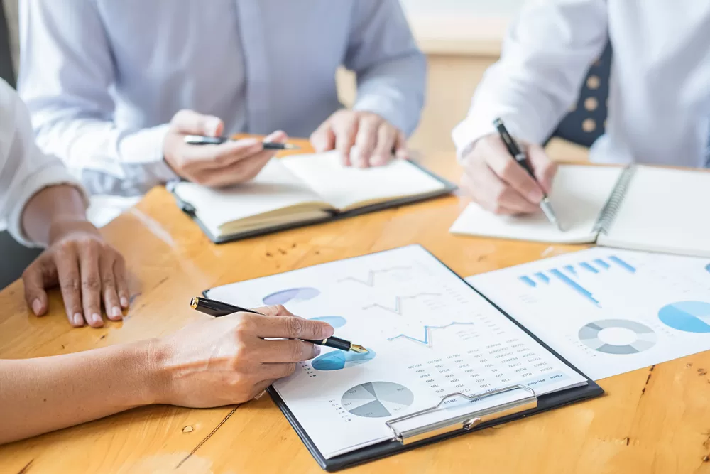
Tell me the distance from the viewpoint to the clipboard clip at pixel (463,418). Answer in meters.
~0.757 meters
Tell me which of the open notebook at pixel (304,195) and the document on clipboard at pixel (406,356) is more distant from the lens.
the open notebook
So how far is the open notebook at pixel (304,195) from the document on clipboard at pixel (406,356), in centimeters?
~32.7 centimeters
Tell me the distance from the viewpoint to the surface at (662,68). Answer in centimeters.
~129.9 centimeters
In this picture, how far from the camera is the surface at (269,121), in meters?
~1.501 meters
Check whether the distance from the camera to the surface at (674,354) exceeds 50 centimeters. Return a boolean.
true
